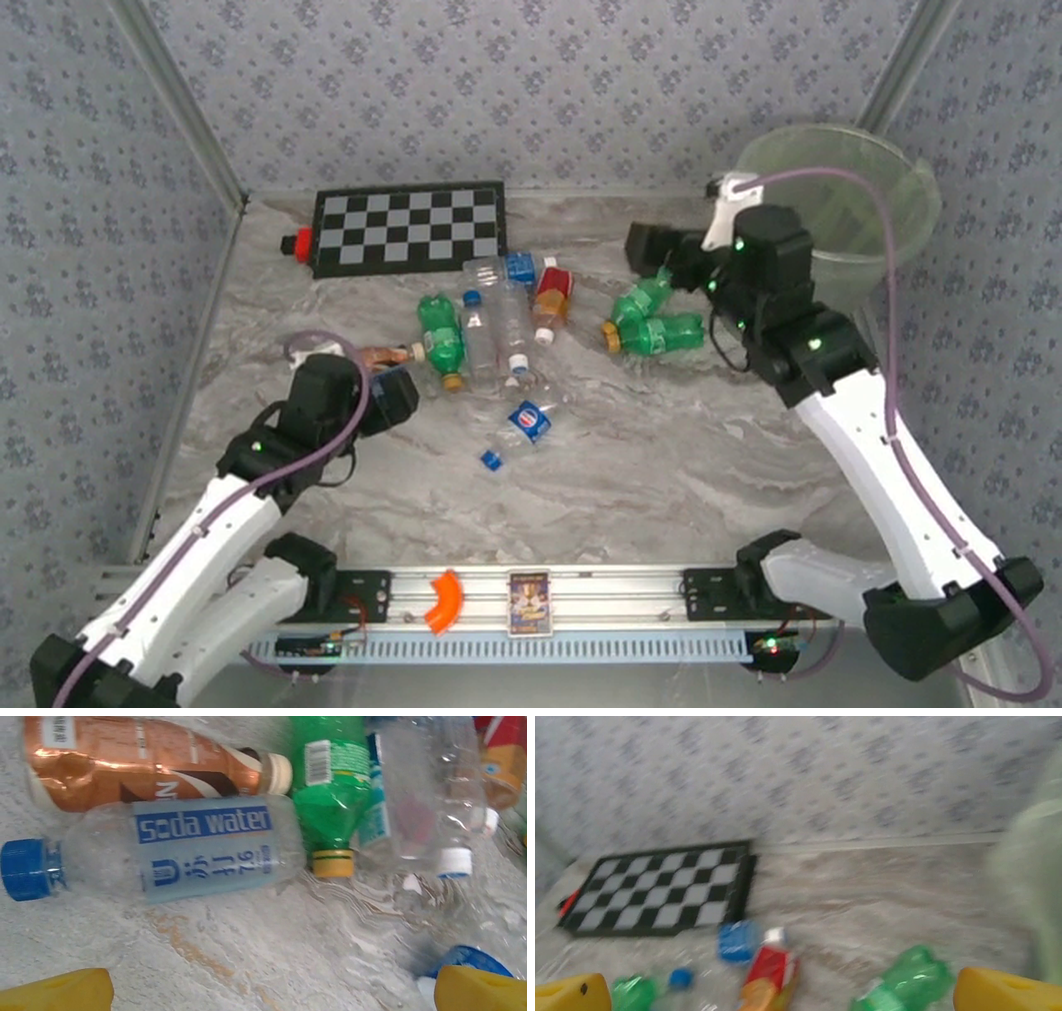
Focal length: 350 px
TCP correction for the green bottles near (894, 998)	12.3 cm right, 22.5 cm down
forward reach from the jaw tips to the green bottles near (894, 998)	20.1 cm
